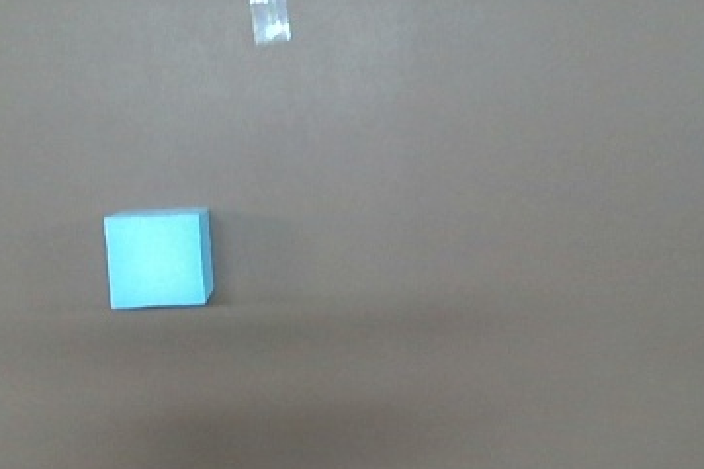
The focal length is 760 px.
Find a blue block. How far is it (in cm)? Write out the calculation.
Position in the image: (159, 258)
Edge pixels: (107, 262), (212, 256)
Apparent size = √((212 − 107)² + (262 − 256)²) = 105 px
Actual size ≈ 7.1 cm
Distance from the camera = focal length × actual size / apparent size = 760 × 7.1 / 105 = 51.4 cm
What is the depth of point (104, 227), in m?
0.559
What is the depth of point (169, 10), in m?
0.528
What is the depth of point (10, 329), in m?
0.573
